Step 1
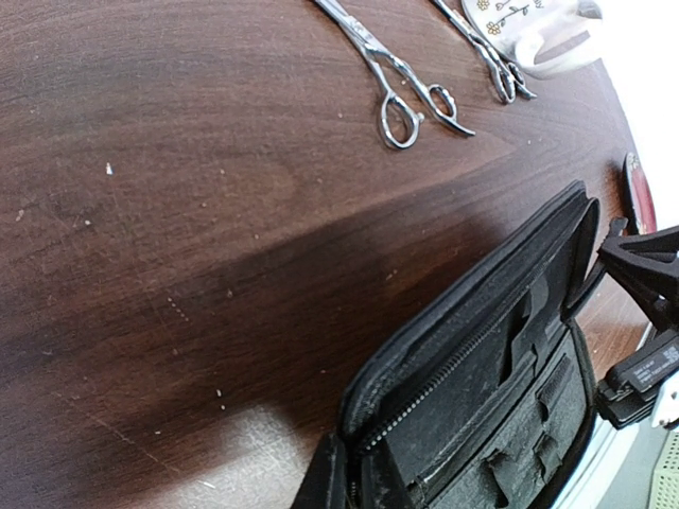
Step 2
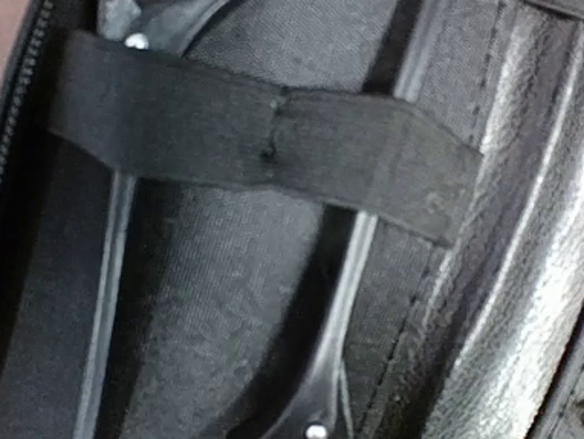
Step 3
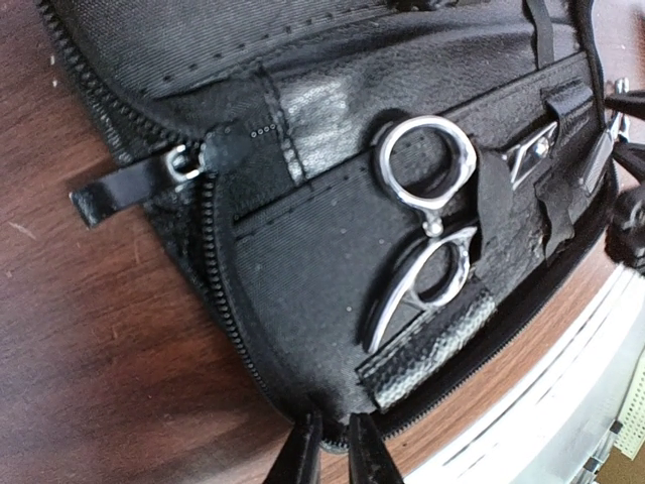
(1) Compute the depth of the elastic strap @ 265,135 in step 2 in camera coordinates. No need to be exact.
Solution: It's 9 cm away.
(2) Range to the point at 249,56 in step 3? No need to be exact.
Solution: Estimated at 7 cm.
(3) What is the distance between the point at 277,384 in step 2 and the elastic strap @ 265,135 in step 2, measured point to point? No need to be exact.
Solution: That's roughly 5 cm.
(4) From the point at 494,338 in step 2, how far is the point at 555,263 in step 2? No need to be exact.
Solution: It comes to 2 cm.
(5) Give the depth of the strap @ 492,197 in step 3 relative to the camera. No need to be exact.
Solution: It's about 10 cm away.
